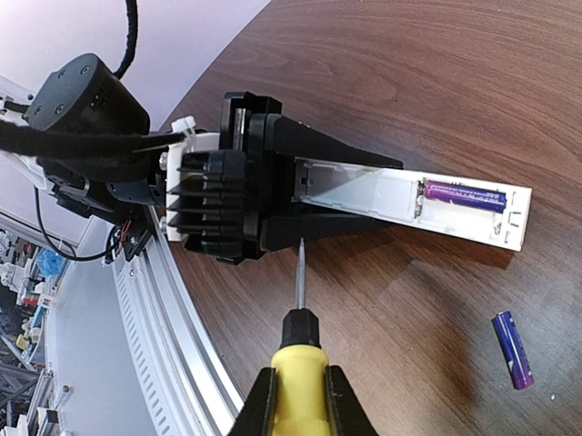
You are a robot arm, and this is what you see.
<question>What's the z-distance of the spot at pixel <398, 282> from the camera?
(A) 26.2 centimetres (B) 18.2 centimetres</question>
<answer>B</answer>
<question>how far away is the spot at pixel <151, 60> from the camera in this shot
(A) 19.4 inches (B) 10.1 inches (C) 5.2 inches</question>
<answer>A</answer>
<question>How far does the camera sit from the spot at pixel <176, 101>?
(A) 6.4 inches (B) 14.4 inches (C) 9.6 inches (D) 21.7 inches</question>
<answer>D</answer>
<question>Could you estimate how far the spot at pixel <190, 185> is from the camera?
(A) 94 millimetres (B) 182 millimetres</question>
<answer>A</answer>
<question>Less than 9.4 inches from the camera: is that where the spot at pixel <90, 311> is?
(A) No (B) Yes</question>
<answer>A</answer>
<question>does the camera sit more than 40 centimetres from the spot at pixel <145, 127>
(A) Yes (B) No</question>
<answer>B</answer>
